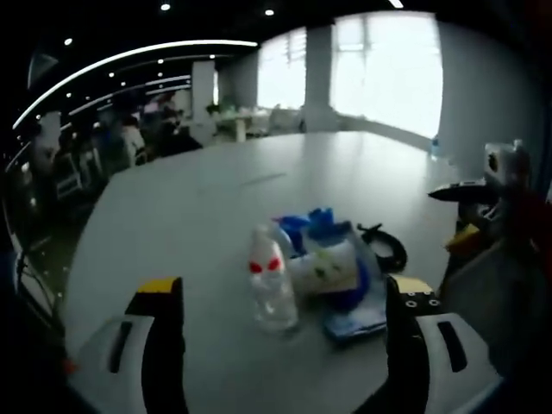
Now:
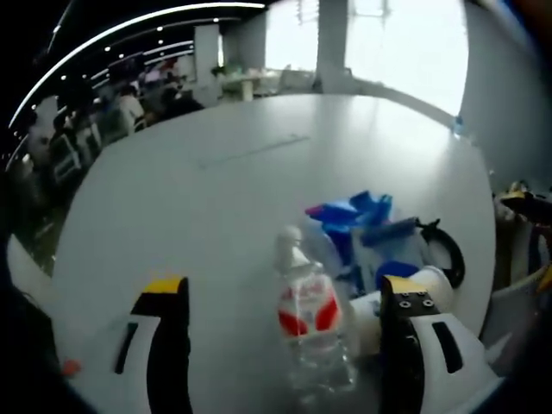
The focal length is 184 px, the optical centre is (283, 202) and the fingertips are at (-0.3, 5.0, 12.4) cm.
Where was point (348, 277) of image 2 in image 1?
[297, 256]
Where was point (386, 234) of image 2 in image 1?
[327, 232]
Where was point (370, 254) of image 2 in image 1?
[315, 245]
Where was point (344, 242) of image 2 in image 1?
[297, 238]
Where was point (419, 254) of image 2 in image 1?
[354, 244]
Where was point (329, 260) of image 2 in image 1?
[287, 250]
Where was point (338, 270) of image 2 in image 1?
[291, 254]
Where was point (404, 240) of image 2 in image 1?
[341, 236]
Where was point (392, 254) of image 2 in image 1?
[332, 245]
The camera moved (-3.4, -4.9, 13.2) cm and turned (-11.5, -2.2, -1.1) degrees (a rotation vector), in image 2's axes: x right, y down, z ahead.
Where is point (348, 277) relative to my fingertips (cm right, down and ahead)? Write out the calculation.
In image 1: (297, 256)
Lens distortion: too large to triangulate
Depth: about 18.0 cm
Right of the camera: about 7.1 cm
Down from the camera: about 8.2 cm
Offset = (right, down, depth) - fingertips = (7.1, 8.2, 18.0) - (-0.3, 5.0, 12.4) = (7.4, 3.2, 5.6) cm
Between the fingers? no
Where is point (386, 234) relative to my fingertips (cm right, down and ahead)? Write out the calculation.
In image 1: (327, 232)
Lens distortion: too large to triangulate
Depth: about 19.9 cm
Right of the camera: about 12.8 cm
Down from the camera: about 3.9 cm
Offset = (right, down, depth) - fingertips = (12.8, 3.9, 19.9) - (-0.3, 5.0, 12.4) = (13.1, -1.1, 7.5) cm
Between the fingers? no
